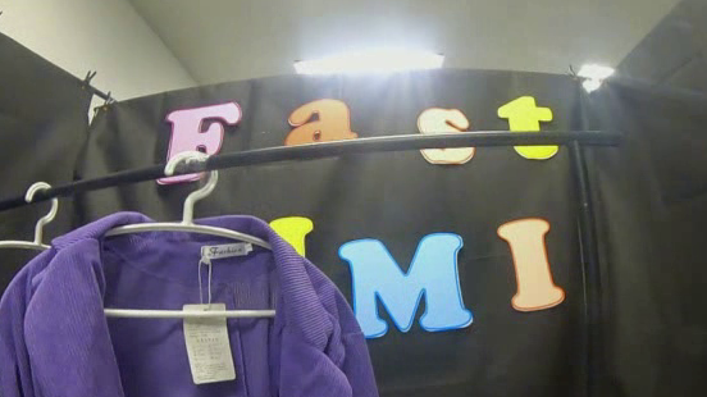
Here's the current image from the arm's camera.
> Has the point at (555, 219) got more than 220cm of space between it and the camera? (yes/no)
no
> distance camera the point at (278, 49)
roughly 310.1cm
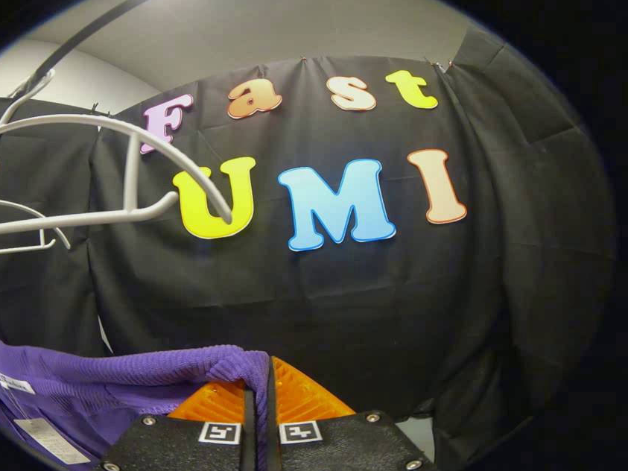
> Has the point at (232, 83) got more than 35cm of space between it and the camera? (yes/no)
yes
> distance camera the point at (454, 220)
roughly 69.7cm
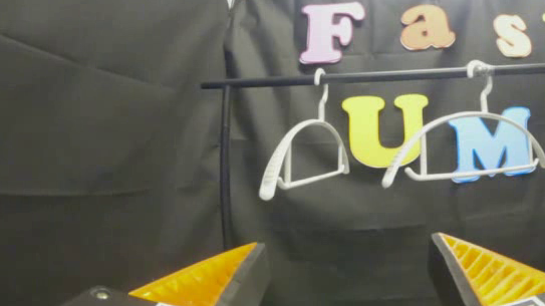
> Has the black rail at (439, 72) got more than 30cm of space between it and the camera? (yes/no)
yes
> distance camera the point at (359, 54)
roughly 122.8cm
